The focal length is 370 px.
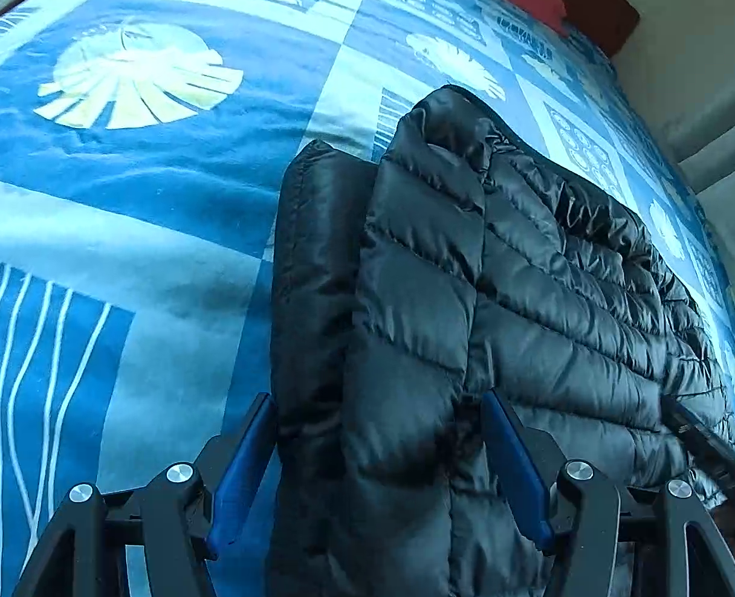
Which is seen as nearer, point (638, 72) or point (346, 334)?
point (346, 334)

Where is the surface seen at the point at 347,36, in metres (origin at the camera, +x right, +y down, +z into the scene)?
(-0.021, -0.241, 0.278)

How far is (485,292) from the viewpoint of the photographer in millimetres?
136

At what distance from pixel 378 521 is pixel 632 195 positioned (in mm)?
610

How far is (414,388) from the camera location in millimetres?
106

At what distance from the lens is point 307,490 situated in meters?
0.10

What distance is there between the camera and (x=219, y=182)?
152mm

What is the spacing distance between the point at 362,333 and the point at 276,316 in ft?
0.10

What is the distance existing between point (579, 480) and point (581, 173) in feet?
1.40

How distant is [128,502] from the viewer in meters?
0.06

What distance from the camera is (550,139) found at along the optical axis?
0.38m

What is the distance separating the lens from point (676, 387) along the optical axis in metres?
0.23

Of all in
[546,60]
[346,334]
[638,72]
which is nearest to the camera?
[346,334]

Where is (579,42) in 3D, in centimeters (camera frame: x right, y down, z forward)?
(85.1, -105.7, 105.1)

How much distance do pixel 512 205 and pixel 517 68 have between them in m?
0.46

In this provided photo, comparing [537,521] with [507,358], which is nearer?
[537,521]

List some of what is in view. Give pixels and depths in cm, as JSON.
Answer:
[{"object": "blue patterned cover", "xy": [104, 190], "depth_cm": 12.5}, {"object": "black quilted puffer jacket", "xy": [527, 286], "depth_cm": 14.5}]

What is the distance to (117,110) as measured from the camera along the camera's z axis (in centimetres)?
14.2
